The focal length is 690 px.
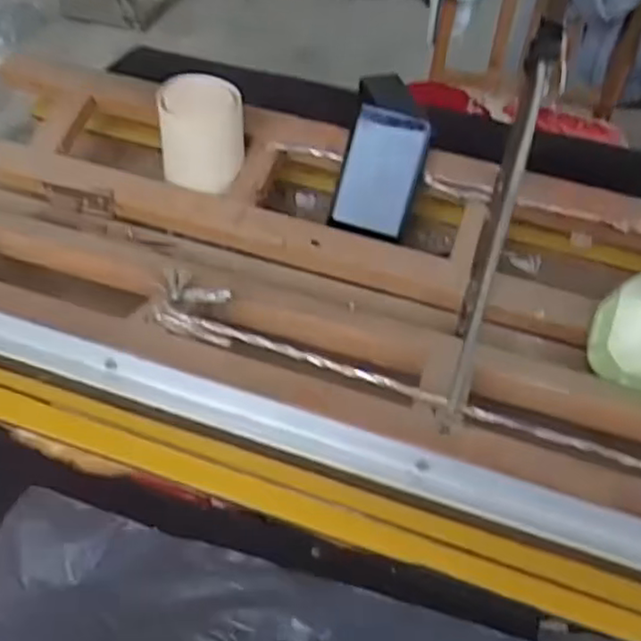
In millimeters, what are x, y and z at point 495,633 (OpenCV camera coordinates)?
(109, 195, 428)

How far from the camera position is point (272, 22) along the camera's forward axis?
2.71m

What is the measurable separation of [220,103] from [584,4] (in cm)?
86.2

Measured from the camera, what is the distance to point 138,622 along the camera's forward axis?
1.372 ft

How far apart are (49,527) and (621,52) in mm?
1302

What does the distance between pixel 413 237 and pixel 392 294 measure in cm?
16.6

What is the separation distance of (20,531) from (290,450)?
18.1 centimetres

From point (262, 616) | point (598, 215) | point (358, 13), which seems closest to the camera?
point (262, 616)

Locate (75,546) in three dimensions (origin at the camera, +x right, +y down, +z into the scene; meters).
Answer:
(-0.159, 0.147, 0.447)

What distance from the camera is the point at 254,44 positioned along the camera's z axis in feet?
9.03

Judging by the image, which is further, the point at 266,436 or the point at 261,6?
the point at 261,6

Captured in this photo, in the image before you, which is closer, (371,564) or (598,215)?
(371,564)

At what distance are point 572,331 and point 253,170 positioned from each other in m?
0.33

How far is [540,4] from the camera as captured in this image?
49.20 inches

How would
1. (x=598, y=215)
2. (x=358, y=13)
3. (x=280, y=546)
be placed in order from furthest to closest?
1. (x=358, y=13)
2. (x=598, y=215)
3. (x=280, y=546)

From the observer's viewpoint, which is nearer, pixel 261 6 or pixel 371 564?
pixel 371 564

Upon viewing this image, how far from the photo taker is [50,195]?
67.0 cm

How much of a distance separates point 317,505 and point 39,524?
0.18 m

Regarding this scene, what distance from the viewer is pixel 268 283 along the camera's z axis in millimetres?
575

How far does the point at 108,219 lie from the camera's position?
2.165ft

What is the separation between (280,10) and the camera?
267.2 centimetres

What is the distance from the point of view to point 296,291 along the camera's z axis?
0.57 m

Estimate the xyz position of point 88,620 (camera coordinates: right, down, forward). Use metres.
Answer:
(-0.141, 0.183, 0.420)
